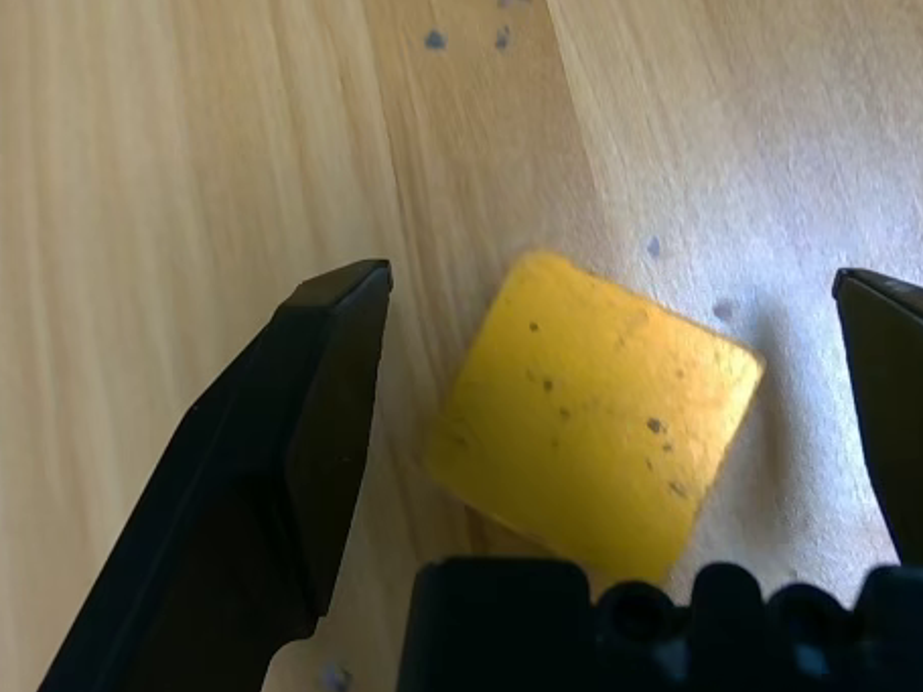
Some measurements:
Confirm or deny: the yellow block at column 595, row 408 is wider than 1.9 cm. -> Yes
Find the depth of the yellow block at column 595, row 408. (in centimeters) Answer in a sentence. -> That's 11 cm.
